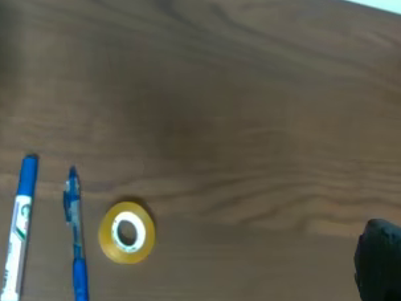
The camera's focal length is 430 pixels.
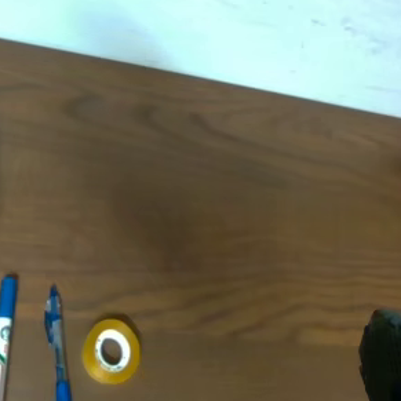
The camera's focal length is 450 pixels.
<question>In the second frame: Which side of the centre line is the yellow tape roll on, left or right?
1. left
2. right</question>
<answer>1</answer>
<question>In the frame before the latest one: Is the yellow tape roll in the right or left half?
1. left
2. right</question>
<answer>1</answer>
